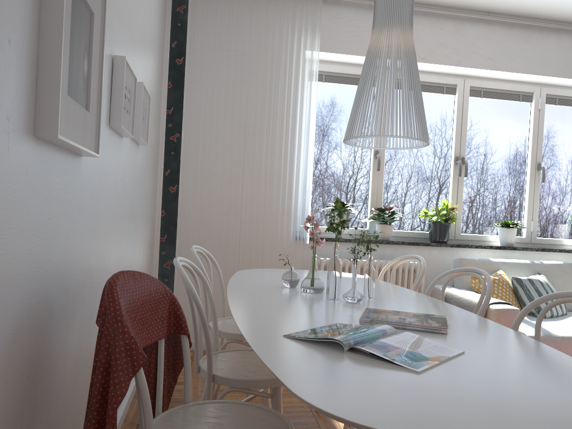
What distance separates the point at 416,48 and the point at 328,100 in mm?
851

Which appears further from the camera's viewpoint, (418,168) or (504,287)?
(418,168)

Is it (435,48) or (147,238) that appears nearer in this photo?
(147,238)

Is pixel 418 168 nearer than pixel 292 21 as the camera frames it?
No

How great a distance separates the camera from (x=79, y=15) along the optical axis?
1.24 meters

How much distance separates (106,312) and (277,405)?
0.84 m

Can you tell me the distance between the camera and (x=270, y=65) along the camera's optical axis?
153 inches

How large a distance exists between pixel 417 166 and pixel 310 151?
1.11 meters

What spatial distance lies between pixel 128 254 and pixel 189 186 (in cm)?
138

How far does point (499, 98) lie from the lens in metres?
4.55

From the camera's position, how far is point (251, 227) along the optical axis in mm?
3931

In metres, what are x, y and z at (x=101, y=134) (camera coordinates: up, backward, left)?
(0.32, -1.78, 0.66)

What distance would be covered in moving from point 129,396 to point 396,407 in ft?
7.23

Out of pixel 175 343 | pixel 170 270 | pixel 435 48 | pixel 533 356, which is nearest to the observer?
pixel 533 356

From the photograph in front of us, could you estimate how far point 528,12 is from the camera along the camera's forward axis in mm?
4147

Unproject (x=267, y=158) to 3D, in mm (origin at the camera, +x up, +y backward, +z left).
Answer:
(511, -3909, 148)

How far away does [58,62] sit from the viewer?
1111 mm

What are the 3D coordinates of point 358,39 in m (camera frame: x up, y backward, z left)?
(1.51, -4.08, -0.60)

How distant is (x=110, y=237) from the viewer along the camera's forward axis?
2.05m

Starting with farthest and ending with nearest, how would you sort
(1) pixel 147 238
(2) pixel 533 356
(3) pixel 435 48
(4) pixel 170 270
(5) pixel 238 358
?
(3) pixel 435 48 > (4) pixel 170 270 > (1) pixel 147 238 > (5) pixel 238 358 > (2) pixel 533 356

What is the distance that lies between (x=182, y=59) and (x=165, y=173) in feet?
2.95

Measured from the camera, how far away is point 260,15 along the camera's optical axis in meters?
3.88

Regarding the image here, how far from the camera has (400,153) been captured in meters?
4.43
